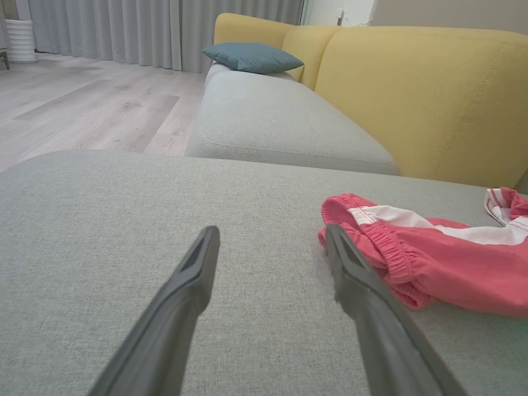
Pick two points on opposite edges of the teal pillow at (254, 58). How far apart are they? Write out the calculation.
Physical size ≈ 54.4 cm
Edge pixels: (210, 58), (296, 58)
Apparent size = 296 − 210 = 86 px
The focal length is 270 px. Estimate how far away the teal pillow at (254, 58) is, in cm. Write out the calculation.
Depth = focal length × physical size ÷ apparent size = 270 × 54.4 ÷ 86 = 170.8 cm
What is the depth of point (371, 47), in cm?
101.4
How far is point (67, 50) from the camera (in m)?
3.081
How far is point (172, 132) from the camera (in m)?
1.540
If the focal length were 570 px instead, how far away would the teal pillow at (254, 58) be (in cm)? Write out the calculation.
Depth = focal length × physical size ÷ apparent size = 570 × 54.4 ÷ 86 = 360.6 cm
